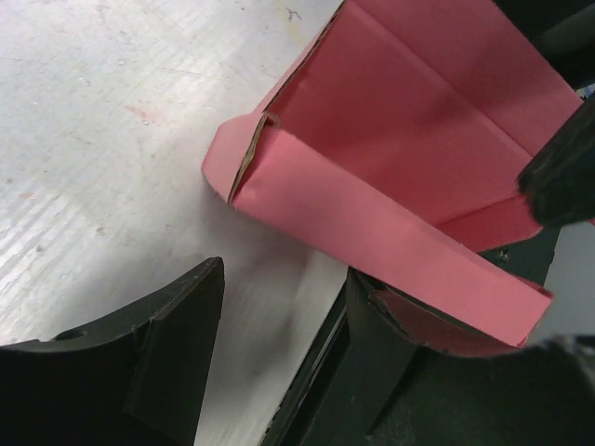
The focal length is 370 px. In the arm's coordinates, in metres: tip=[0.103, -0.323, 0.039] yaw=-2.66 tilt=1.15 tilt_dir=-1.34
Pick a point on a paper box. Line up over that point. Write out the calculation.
Paper box: at (385, 204)
Going straight down, the gripper lands at: (283, 269)
Error right in the image ≈ -0.001 m
Error up in the image ≈ 0.013 m
Image right, in the arm's axes = (cos(yaw), sin(yaw)) = (cos(-2.66), sin(-2.66)) = (-0.886, -0.463)
Image up, in the arm's axes = (-sin(yaw), cos(yaw)) = (0.463, -0.886)
Move = error right × image right + error up × image up = -0.001 × (-0.886, -0.463) + 0.013 × (0.463, -0.886) = (0.007, -0.011) m
Target = tip + move = (0.103, -0.323) + (0.007, -0.011) = (0.110, -0.334) m
Distance to move = √(0.007² + (-0.011)²) = 0.013 m
Lined up to begin with (within 0.02 m)? 0.013 < 0.02, so yes
